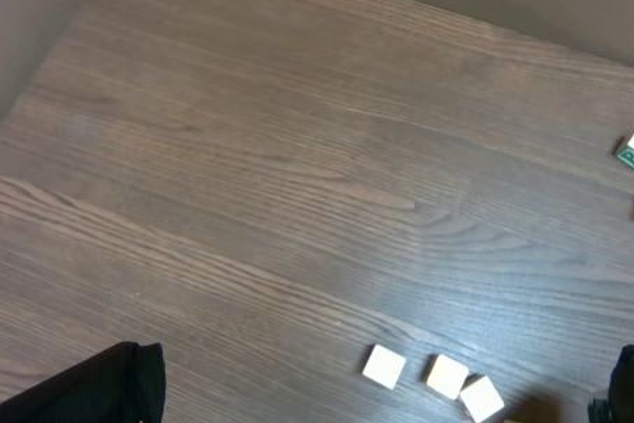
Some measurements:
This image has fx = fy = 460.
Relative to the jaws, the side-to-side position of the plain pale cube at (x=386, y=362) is 0.015 m to the right.
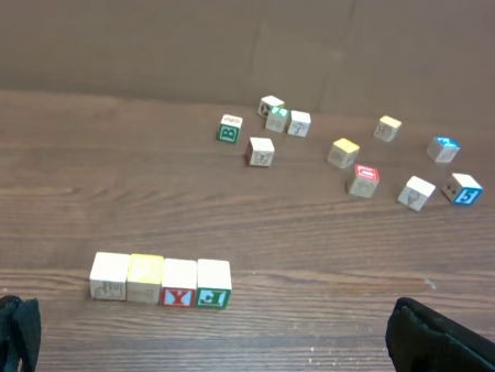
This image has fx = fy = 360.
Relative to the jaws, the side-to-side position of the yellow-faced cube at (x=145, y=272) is 0.046 m to the left.
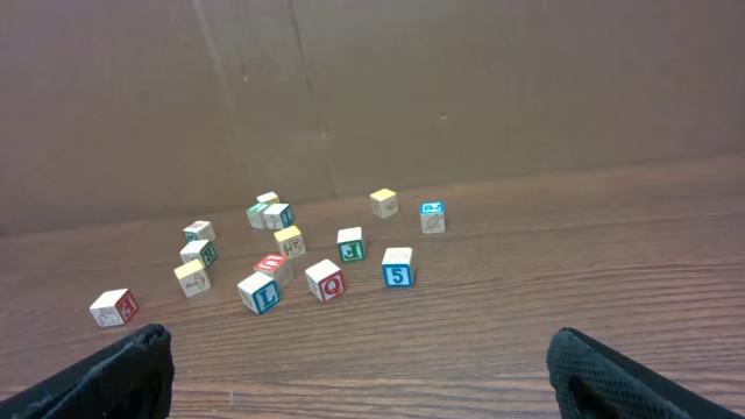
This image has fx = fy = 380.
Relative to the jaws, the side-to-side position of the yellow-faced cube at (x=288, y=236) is 0.107 m to the left.
